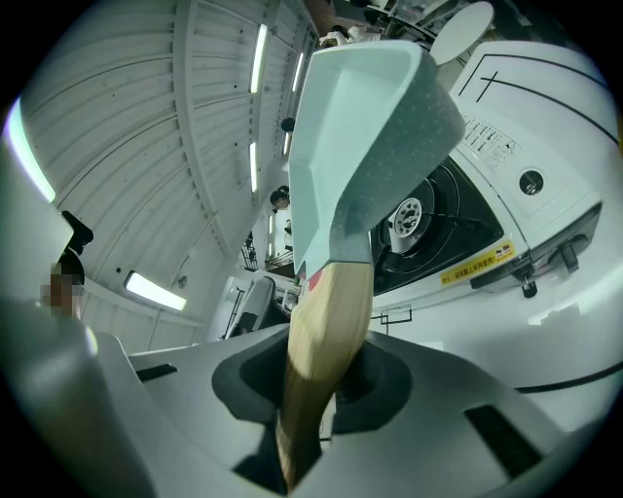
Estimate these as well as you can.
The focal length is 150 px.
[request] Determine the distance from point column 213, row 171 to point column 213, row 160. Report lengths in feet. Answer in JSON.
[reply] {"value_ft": 0.7}
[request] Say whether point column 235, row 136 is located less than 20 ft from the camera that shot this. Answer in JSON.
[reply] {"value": true}
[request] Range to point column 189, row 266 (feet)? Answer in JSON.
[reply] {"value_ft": 8.1}
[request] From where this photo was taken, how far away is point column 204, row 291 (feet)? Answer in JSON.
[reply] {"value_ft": 10.6}
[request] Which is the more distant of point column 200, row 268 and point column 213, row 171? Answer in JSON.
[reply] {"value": "point column 200, row 268"}
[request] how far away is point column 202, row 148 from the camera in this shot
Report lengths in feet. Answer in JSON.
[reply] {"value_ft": 6.2}
